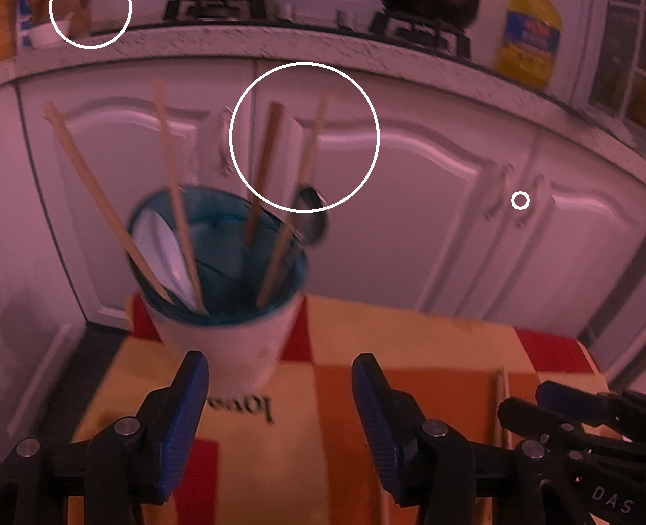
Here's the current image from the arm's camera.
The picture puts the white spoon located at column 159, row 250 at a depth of 22 centimeters.
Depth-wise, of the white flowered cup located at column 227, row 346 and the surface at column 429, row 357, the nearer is the white flowered cup located at column 227, row 346.
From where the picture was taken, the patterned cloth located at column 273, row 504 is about 21 centimeters away.
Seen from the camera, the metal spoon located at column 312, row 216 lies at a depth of 23 centimeters.
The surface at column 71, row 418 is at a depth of 61 centimeters.
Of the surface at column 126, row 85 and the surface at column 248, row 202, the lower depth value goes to the surface at column 248, row 202.
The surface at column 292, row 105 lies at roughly 46 centimeters from the camera.
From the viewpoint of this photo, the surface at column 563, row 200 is 53 centimeters away.
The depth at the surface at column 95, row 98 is 43 centimeters.
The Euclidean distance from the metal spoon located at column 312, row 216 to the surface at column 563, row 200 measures 56 centimeters.
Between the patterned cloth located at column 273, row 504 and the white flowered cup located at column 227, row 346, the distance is 13 centimeters.
